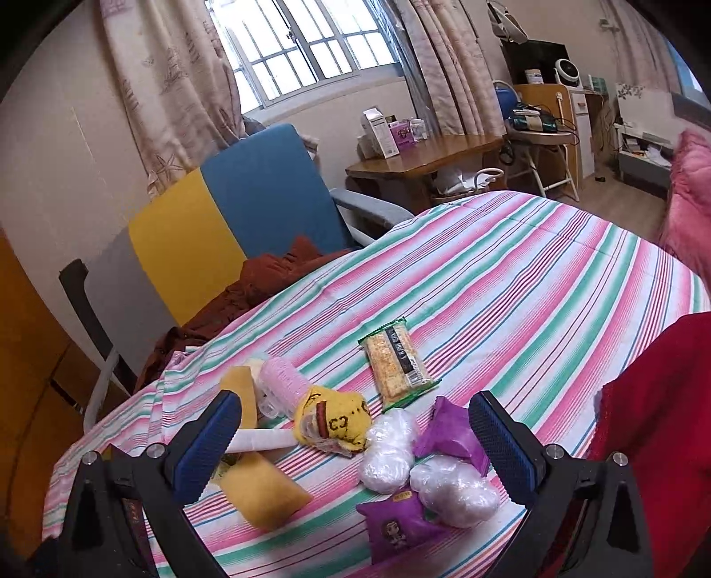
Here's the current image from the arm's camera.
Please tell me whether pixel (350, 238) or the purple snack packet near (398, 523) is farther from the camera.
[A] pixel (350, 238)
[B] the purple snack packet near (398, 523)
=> A
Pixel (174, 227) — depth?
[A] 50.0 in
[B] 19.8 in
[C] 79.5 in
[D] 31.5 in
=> D
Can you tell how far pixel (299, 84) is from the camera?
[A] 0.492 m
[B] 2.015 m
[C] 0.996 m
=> C
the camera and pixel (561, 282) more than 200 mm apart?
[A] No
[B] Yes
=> B
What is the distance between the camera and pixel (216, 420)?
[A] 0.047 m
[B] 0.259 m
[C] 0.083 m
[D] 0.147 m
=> C
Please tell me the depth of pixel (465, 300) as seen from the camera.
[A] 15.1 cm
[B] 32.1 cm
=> B
